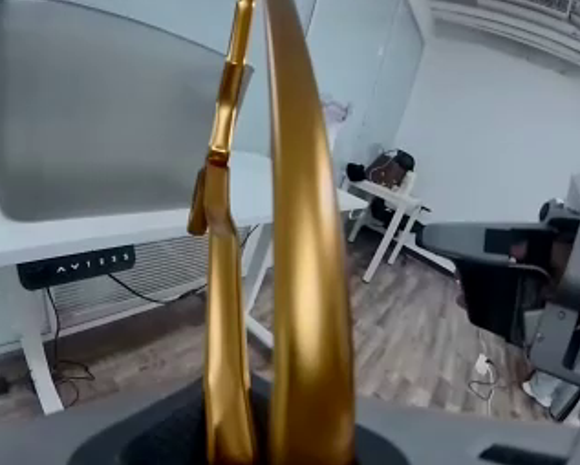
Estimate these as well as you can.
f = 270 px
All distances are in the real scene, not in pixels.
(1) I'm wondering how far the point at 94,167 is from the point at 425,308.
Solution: 2.51 metres
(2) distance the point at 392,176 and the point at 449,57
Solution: 1.91 metres
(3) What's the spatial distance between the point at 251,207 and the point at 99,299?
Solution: 0.92 metres
